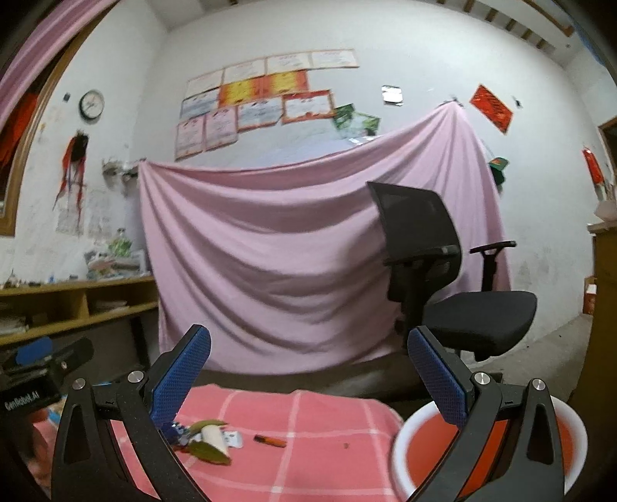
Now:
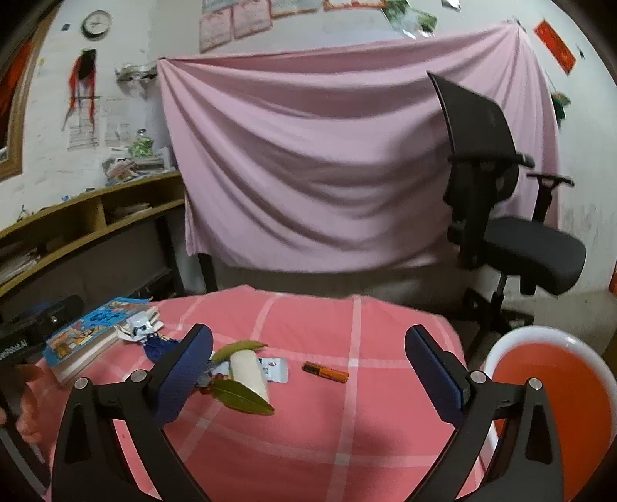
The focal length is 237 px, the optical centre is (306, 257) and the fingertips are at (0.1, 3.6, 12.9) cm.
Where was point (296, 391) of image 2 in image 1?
[248, 452]
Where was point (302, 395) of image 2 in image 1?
[252, 455]
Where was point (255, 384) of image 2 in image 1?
[219, 446]
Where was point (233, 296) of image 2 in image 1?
[203, 391]
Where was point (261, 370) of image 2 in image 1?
[223, 438]
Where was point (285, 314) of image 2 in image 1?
[243, 404]
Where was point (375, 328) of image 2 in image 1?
[309, 412]
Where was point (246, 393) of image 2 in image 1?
[214, 450]
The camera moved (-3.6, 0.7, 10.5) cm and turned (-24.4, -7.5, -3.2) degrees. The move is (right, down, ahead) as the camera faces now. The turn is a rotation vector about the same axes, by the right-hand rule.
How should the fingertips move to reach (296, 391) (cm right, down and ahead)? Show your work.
In image 1: (248, 452)
Lens distortion: too large to triangulate
Estimated depth ~ 17.4 cm
Right of the camera ~ -0.9 cm
Down from the camera ~ 11.1 cm
From the fingertips = (right, down, depth) - fingertips = (-0.9, 11.1, 17.4) - (0.1, 3.6, 12.9) = (-1.0, 7.5, 4.5) cm
Between the fingers? no
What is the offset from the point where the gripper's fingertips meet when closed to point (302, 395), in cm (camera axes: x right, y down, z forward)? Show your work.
In image 1: (252, 455)
Lens distortion: too large to triangulate
Estimated depth ~ 16.9 cm
Right of the camera ~ -0.4 cm
Down from the camera ~ 11.2 cm
From the fingertips = (right, down, depth) - fingertips = (-0.4, 11.2, 16.9) - (0.1, 3.6, 12.9) = (-0.5, 7.6, 4.0) cm
Between the fingers? no
